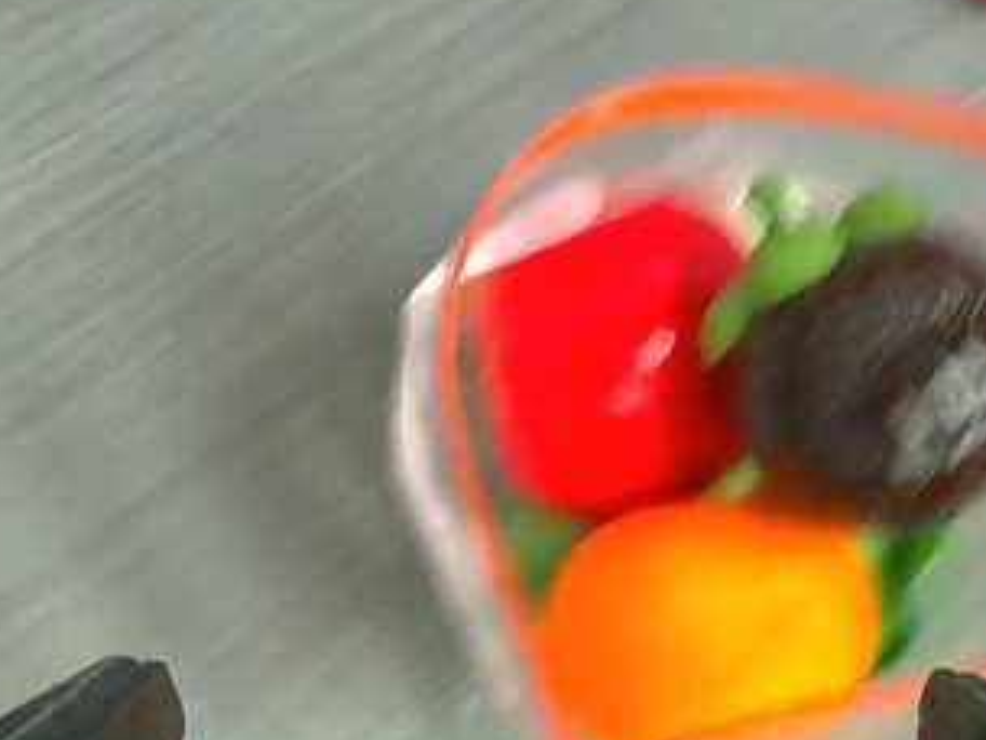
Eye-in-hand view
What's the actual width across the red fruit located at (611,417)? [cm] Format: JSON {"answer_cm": 4.6}
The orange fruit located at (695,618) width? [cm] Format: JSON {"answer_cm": 4.9}
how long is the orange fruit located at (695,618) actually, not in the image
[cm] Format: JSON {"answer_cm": 7.5}
